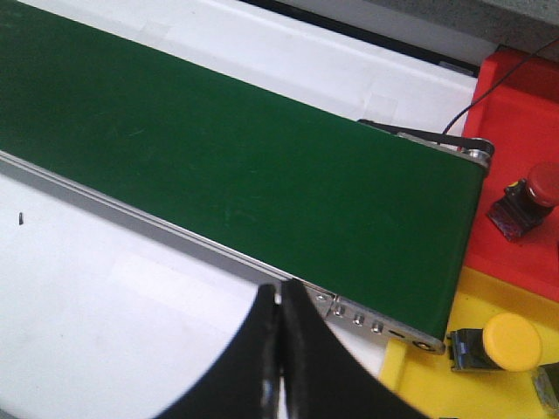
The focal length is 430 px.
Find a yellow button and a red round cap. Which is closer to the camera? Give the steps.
Yellow button: pixel (511, 338), depth ≈ 28.1 cm
Red round cap: pixel (542, 183), depth ≈ 33.2 cm
Depths: 28.1 < 33.2
Closer to the camera: yellow button
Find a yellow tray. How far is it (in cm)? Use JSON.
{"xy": [420, 375], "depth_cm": 34.2}
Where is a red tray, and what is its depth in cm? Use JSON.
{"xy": [517, 117], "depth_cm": 45.5}
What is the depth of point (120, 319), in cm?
36.3
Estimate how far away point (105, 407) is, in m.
0.33
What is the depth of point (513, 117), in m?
0.46
